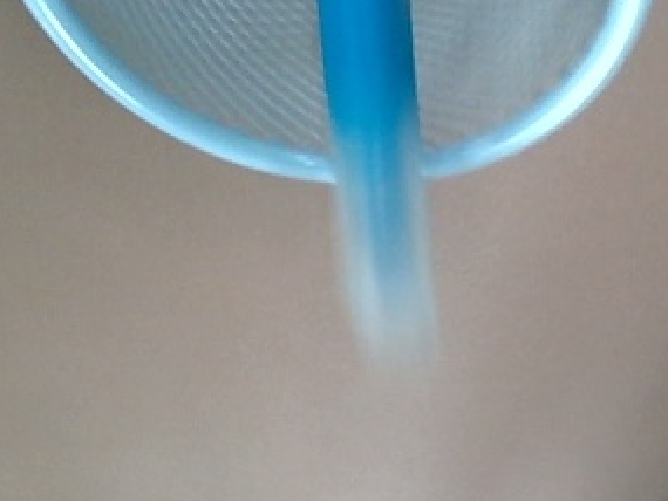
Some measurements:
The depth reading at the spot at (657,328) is 36.8 cm.
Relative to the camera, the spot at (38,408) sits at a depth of 48.4 cm.
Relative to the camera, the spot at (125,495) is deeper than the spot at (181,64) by 41.9 cm.
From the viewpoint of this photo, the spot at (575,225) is 31.9 cm away.
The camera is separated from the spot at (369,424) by 46.9 cm.
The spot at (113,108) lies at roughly 29.5 cm from the camera.
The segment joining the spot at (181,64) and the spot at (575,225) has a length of 19.2 cm.
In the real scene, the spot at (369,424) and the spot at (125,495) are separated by 19.8 cm, point to point.
